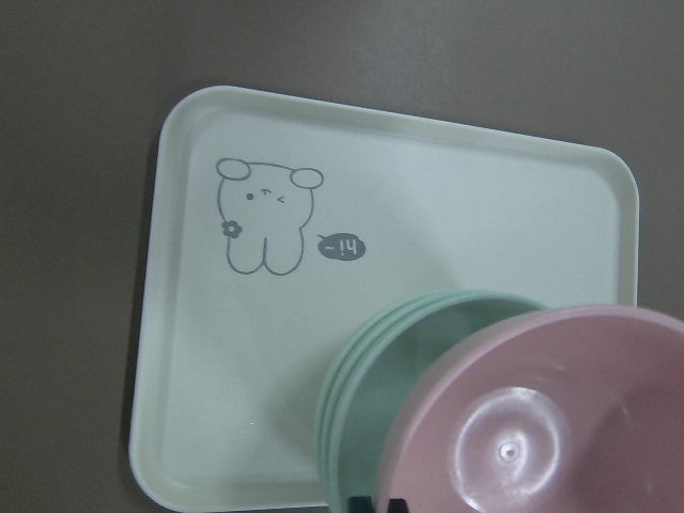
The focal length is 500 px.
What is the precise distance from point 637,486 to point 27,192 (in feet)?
1.017

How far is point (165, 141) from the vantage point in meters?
0.254

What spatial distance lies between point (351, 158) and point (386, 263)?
65 millimetres

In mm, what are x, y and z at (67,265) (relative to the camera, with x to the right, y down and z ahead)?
(-137, 3, 247)

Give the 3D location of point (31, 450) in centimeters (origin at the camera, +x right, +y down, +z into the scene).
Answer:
(-15.0, 9.2, 23.9)

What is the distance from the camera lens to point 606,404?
0.700 ft

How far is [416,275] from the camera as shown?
300mm

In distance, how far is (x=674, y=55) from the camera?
0.368 meters

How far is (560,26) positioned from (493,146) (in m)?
0.105

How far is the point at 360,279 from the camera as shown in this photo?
0.290 metres

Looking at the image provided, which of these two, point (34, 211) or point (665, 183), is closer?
point (34, 211)

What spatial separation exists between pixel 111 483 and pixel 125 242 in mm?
121

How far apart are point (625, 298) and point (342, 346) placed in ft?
0.673

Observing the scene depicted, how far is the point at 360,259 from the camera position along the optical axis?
29.0 cm

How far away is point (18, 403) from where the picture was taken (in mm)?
238

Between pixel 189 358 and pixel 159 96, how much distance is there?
0.139m

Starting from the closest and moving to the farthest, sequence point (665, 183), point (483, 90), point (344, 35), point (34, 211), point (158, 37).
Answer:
point (34, 211)
point (158, 37)
point (344, 35)
point (483, 90)
point (665, 183)

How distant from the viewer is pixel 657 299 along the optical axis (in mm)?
353

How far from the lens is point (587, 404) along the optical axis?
0.216 m

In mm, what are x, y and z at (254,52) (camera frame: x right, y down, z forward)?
(-49, -116, 279)

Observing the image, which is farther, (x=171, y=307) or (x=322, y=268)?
(x=322, y=268)

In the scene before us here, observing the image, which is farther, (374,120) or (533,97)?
(533,97)

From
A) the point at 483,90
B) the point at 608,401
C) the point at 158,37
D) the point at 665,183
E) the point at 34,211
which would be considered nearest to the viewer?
the point at 608,401
